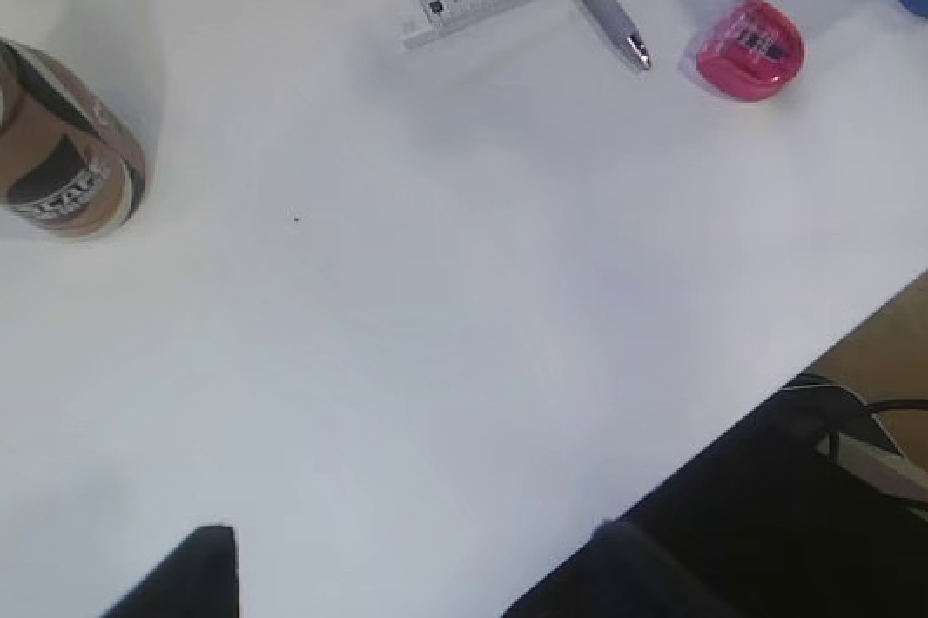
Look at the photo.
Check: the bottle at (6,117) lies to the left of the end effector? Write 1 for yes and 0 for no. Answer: 1
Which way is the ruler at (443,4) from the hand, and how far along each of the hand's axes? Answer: right 1.7 cm, up 8.3 cm, forward 32.8 cm
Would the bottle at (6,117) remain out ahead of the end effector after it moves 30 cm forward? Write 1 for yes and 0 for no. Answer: 0
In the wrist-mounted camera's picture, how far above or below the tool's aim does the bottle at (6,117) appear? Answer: up 4.6 cm
